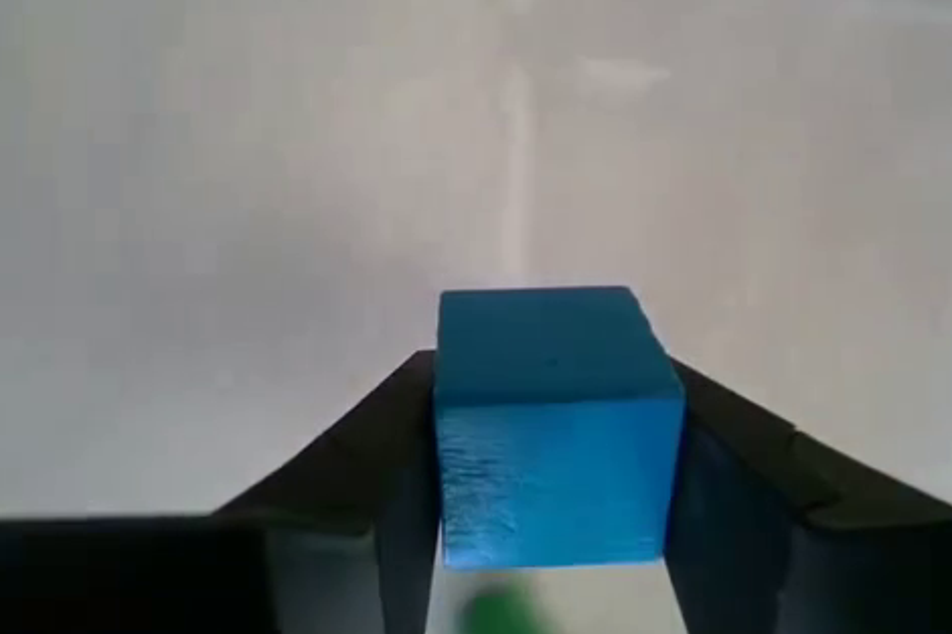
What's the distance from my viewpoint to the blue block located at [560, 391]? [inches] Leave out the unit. 3.3
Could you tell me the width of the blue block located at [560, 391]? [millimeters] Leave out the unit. 31
